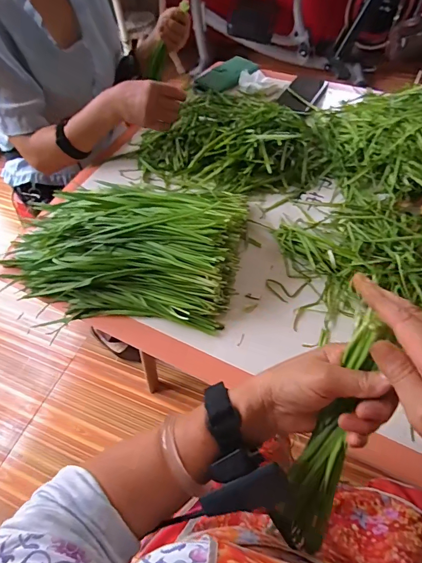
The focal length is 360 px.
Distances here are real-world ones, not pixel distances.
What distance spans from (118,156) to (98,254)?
0.324 meters

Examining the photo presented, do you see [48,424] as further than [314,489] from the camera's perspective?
Yes

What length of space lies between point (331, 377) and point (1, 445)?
121.3cm

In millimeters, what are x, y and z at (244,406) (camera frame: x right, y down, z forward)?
(28, 107, 305)

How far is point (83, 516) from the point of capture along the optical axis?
0.264 m

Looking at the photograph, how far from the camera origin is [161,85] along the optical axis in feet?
2.086

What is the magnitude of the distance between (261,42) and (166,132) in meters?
2.171

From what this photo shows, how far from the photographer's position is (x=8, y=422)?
46.31 inches

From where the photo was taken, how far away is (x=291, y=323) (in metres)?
0.499

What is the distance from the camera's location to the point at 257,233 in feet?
1.954

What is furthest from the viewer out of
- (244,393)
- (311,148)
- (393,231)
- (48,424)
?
(48,424)

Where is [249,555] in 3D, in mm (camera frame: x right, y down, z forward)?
(27, 192, 244)

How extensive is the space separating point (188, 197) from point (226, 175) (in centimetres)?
12.5

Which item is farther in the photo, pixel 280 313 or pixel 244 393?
pixel 280 313

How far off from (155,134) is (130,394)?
0.871 metres

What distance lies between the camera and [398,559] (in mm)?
494

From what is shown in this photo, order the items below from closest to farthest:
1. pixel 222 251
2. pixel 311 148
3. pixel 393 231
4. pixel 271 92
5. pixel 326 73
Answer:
pixel 222 251 → pixel 393 231 → pixel 311 148 → pixel 271 92 → pixel 326 73

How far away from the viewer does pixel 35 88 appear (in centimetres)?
74.4

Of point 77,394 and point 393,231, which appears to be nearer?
point 393,231

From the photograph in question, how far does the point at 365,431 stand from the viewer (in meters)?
0.286

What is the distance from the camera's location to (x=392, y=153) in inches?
24.91

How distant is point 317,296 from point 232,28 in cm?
256.5

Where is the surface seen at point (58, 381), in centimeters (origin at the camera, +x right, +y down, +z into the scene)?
(-53.4, 35.1, 123.8)
